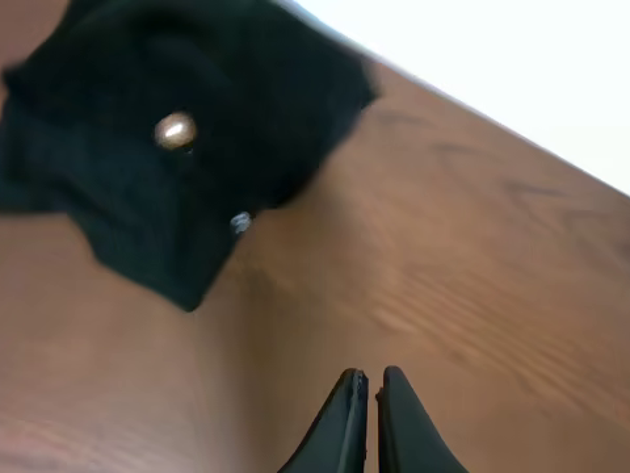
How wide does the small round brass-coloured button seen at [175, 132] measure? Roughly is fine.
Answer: 0.04 m.
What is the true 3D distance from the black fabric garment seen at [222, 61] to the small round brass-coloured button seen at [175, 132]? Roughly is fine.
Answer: 0.10 m.
